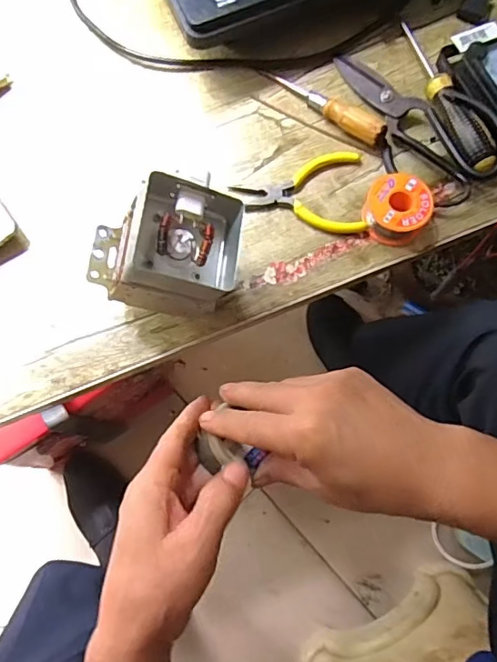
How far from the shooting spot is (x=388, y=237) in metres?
0.45

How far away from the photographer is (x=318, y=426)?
0.31 m

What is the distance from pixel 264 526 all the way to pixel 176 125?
626mm

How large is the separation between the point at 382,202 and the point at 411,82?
153 mm

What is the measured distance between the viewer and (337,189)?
0.47 m

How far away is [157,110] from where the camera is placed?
0.51m

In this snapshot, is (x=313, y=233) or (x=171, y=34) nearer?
(x=313, y=233)

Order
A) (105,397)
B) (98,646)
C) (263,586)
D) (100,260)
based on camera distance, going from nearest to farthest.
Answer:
(98,646), (100,260), (105,397), (263,586)

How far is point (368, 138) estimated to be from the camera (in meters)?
0.47

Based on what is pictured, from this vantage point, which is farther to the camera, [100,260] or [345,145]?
[345,145]

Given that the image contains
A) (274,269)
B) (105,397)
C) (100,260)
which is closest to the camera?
(100,260)

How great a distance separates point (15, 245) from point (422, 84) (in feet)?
1.34

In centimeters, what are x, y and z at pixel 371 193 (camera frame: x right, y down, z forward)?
(10.4, -11.7, 43.7)

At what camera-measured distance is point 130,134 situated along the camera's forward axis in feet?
1.65

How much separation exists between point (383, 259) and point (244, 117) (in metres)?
0.19

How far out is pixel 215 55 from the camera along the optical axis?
1.706 ft

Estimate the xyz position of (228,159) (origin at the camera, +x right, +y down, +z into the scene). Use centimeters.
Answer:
(-1.9, -16.1, 48.7)

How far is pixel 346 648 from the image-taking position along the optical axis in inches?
27.69

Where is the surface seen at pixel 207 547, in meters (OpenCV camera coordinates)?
(-0.024, 0.129, 0.307)

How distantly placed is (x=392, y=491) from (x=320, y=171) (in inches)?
11.62

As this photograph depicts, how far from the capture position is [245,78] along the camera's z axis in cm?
51.3

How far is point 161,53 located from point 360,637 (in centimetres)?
75.9

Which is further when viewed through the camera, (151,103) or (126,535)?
(151,103)
